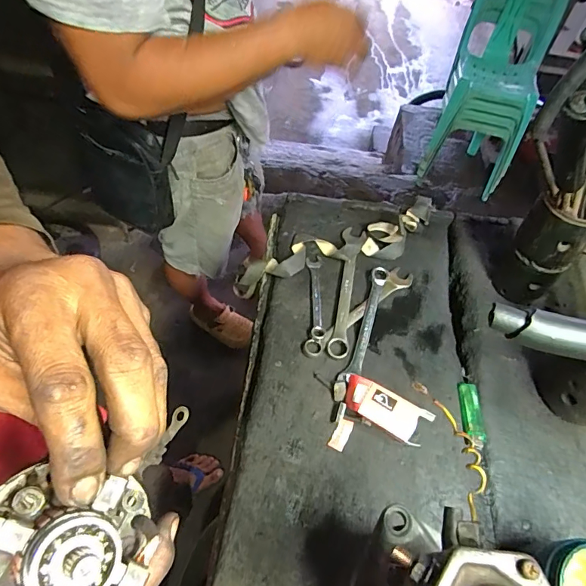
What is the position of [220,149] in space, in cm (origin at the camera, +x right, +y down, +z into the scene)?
(-13.3, -26.7, 80.2)

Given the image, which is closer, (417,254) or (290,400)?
(290,400)

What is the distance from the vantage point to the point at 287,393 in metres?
0.529

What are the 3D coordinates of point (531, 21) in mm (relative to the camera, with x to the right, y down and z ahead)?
(1217, -1385, 2108)

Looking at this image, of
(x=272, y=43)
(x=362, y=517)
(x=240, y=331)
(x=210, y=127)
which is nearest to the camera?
(x=362, y=517)

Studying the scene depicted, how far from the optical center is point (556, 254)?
51.4 centimetres

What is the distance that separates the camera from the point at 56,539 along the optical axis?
0.520ft

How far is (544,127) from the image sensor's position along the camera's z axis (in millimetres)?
417

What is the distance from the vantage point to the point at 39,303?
0.174 m

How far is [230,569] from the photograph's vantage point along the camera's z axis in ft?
1.382

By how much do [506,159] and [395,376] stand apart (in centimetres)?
210.8

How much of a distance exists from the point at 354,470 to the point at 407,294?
0.861 feet

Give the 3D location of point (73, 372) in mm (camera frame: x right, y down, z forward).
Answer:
(-84, 31, 168)

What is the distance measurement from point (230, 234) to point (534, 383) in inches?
26.42

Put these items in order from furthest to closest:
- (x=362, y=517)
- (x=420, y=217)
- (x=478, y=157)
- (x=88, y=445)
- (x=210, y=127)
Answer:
(x=478, y=157) > (x=210, y=127) > (x=420, y=217) > (x=362, y=517) > (x=88, y=445)

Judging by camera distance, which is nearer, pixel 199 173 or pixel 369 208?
pixel 369 208

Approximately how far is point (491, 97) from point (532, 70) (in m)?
0.273

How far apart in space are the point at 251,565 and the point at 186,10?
0.681m

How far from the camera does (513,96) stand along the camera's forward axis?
6.361 feet

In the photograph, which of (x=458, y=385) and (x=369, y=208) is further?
(x=369, y=208)

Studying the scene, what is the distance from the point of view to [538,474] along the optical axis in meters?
0.479

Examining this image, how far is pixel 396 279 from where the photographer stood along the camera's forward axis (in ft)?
2.058

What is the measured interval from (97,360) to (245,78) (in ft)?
1.454
